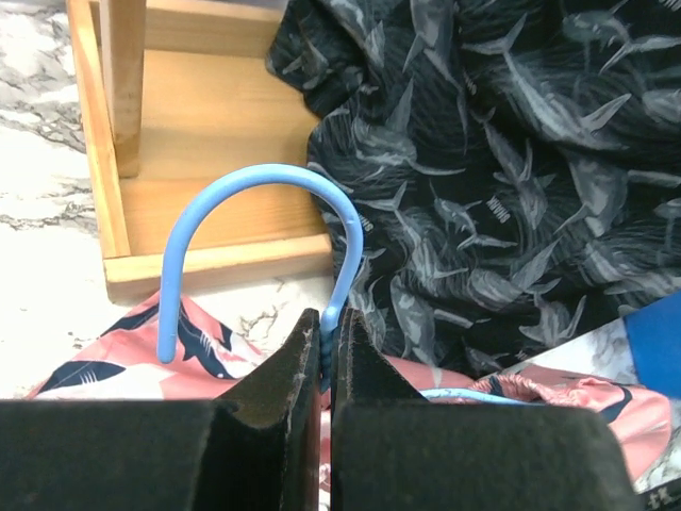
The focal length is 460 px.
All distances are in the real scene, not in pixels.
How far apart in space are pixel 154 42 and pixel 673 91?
1.277 ft

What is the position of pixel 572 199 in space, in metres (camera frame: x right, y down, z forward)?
(0.172, -0.041, 0.332)

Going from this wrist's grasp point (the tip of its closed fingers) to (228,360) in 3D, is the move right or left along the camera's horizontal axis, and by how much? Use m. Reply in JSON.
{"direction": "left", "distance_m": 0.077}

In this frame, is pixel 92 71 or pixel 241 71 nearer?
pixel 92 71

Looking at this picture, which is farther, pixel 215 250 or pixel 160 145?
pixel 160 145

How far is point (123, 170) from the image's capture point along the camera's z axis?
0.351 meters

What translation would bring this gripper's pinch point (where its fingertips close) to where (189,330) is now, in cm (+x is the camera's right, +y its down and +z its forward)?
(-10.0, 3.0, 16.5)

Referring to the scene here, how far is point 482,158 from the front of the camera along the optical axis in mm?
390

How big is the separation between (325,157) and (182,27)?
163 millimetres

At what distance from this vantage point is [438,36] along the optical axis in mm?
371

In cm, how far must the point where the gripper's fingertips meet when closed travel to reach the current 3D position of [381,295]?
25.0

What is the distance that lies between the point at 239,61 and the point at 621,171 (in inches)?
13.62

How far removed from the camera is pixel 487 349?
0.377m

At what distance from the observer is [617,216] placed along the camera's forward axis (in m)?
0.298

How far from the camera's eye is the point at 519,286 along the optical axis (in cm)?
32.6

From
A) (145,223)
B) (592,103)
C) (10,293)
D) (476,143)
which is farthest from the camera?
(476,143)

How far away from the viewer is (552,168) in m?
0.334

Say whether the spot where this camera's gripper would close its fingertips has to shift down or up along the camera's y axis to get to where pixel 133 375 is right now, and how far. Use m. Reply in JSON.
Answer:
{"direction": "down", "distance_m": 0.058}

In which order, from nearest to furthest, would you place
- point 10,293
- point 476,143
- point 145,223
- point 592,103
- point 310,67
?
point 592,103
point 10,293
point 145,223
point 476,143
point 310,67

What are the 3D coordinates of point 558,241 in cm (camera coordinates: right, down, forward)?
(15.5, -1.0, 32.0)

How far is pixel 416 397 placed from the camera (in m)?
0.079

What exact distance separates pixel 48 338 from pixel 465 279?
302mm

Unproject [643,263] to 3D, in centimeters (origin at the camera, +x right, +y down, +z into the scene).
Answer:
(18.2, 0.5, 26.7)

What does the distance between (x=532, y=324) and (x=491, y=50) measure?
0.204 meters

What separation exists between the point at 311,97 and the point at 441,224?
0.588ft

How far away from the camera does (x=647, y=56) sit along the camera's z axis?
10.03 inches
